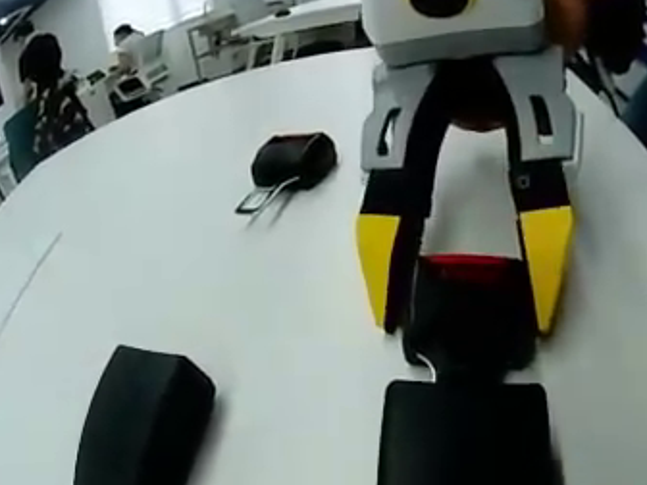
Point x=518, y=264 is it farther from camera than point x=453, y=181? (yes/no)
No.

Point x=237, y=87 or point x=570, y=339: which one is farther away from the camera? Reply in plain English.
The more distant is point x=237, y=87.

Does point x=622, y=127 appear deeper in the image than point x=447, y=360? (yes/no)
Yes.

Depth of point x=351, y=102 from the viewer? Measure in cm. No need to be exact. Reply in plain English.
Maybe 41 cm.

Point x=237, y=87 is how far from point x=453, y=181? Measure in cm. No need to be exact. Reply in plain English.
Just about 48 cm.

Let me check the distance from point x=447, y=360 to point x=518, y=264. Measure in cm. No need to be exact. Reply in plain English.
~5 cm

